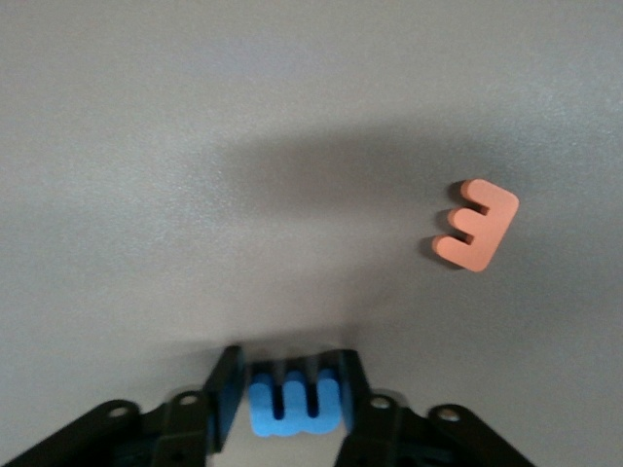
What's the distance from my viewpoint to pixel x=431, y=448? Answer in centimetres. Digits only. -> 10.3
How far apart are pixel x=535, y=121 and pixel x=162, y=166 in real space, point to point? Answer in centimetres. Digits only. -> 14.5
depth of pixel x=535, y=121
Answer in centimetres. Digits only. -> 14.2
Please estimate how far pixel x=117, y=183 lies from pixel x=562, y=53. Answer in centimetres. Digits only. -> 17.6
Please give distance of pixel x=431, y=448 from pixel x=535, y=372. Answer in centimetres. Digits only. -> 8.1
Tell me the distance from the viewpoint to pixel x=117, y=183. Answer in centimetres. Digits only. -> 14.9
